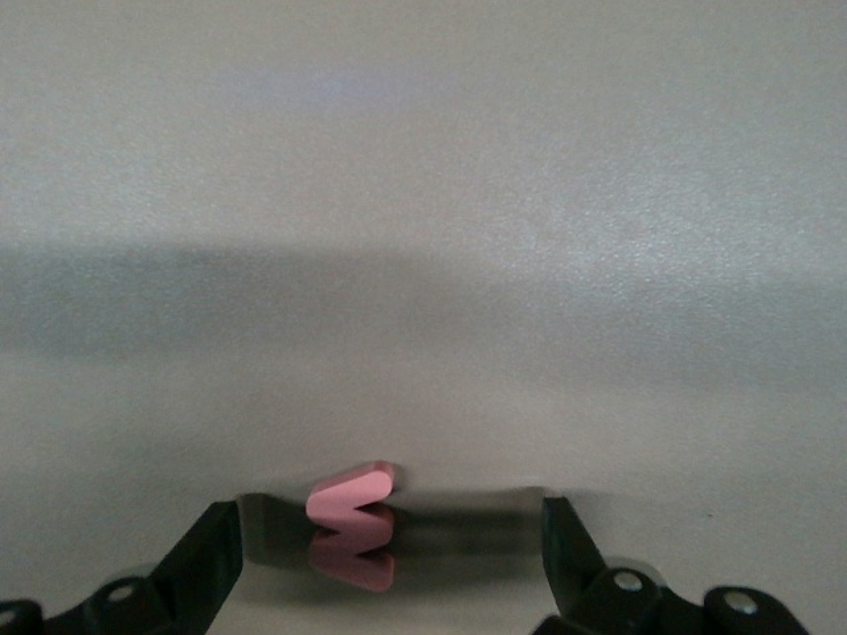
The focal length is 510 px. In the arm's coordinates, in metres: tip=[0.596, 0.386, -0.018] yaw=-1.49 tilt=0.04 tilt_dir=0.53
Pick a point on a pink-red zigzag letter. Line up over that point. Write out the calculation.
Pink-red zigzag letter: pixel (351, 509)
Where the gripper would land: (392, 506)
Error right in the picture ~ -0.010 m
Error up in the picture ~ 0.008 m
Picture right, in the arm's axes = (cos(yaw), sin(yaw)) = (cos(-1.49), sin(-1.49)) = (0.081, -0.997)
Picture up, in the arm's axes = (-sin(yaw), cos(yaw)) = (0.997, 0.081)
Move = error right * picture right + error up * picture up = -0.010 * (0.081, -0.997) + 0.008 * (0.997, 0.081) = (0.007, 0.011) m
Target = tip + move = (0.596, 0.386) + (0.007, 0.011) = (0.603, 0.397) m
Distance to move = sqrt(0.007**2 + 0.011**2) = 0.013 m
Lined up before the move (within 0.02 m)? 0.013 < 0.02, so yes
